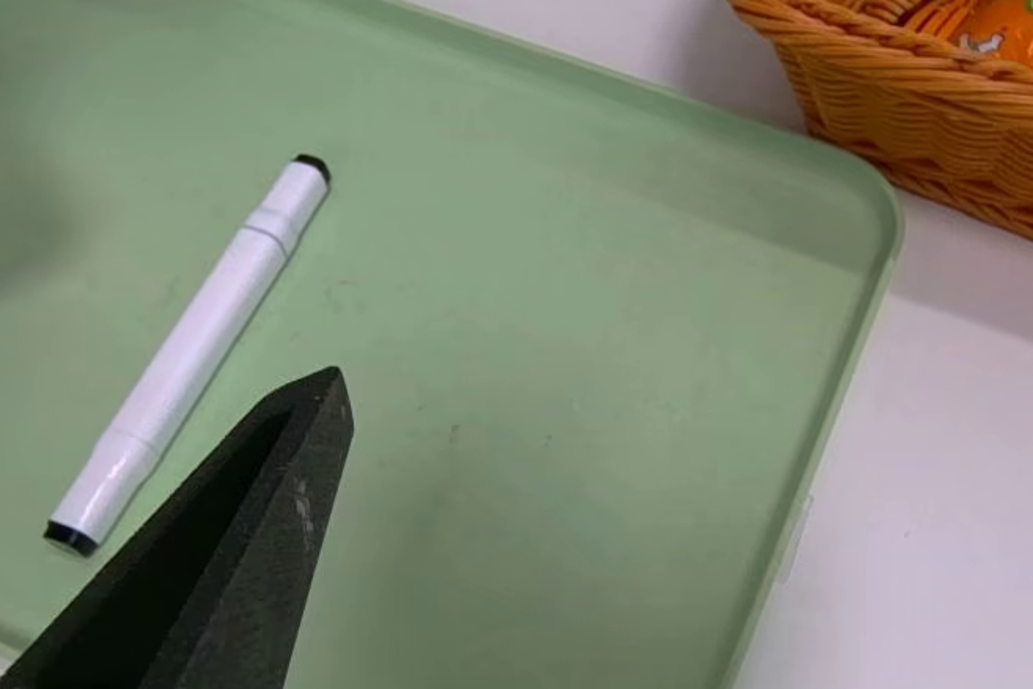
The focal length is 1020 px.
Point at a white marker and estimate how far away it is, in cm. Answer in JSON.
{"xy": [161, 400], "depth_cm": 30.7}
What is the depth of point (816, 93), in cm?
34.1
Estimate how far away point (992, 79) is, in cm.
28.3
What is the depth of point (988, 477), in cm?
32.2
